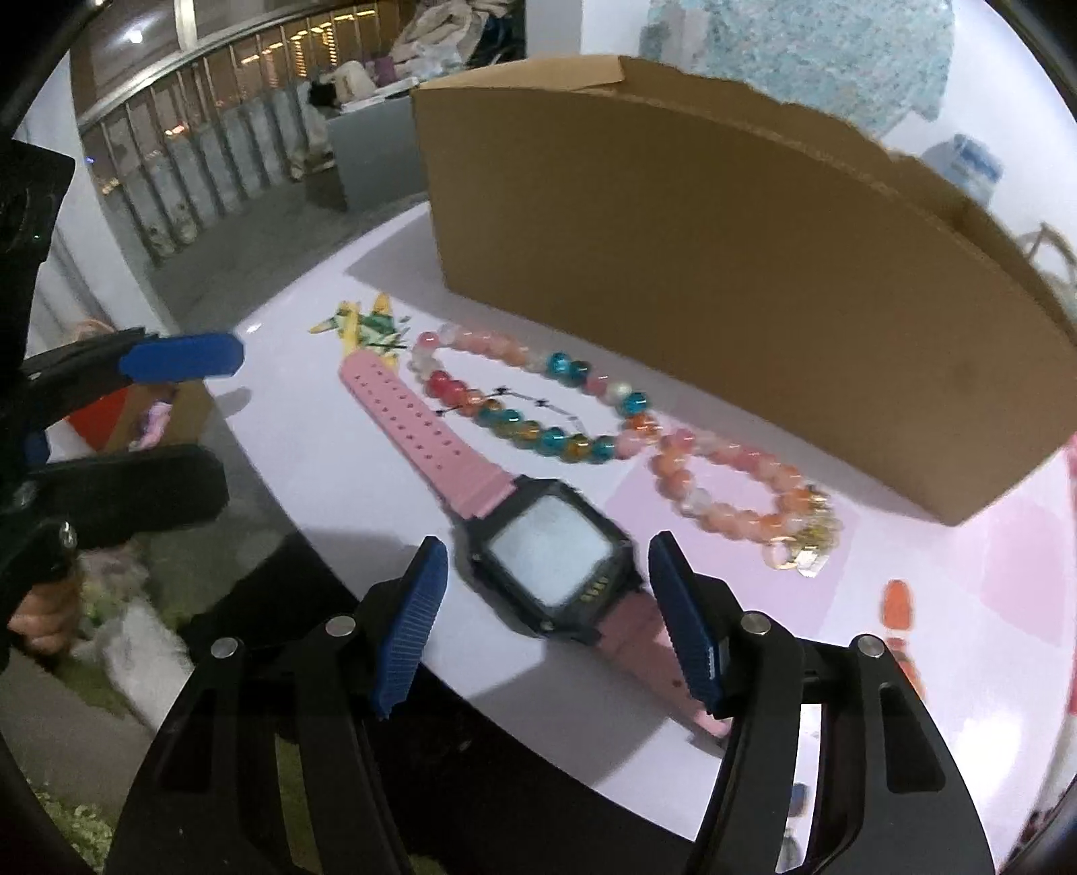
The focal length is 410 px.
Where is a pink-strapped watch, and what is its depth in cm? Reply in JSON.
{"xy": [563, 566], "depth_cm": 11.6}
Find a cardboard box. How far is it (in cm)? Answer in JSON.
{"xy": [861, 308], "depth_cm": 9.7}
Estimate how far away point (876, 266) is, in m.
0.083
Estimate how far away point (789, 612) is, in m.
0.118
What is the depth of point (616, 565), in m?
0.117
